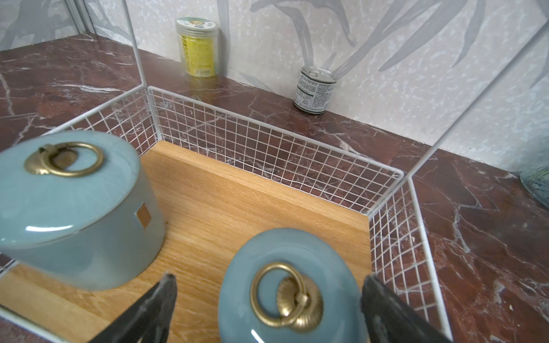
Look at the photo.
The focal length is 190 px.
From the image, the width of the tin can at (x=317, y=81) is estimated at 7 cm.
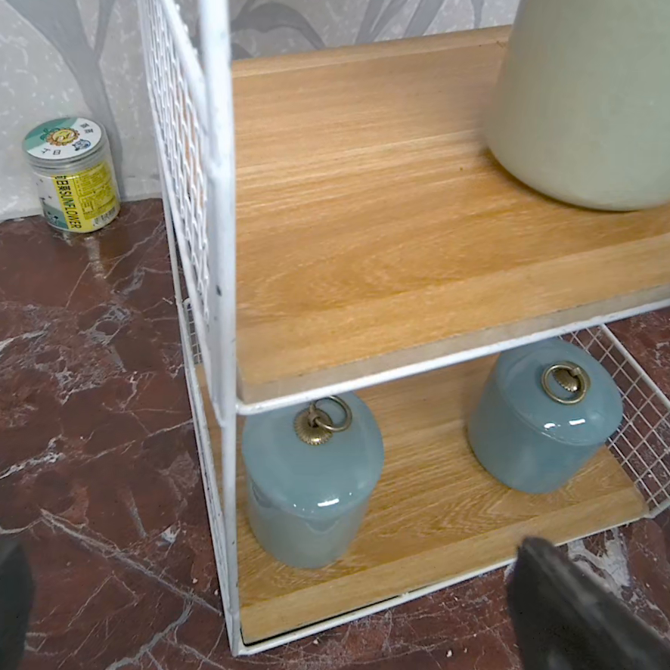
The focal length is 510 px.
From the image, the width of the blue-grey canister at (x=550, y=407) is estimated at 10 cm.
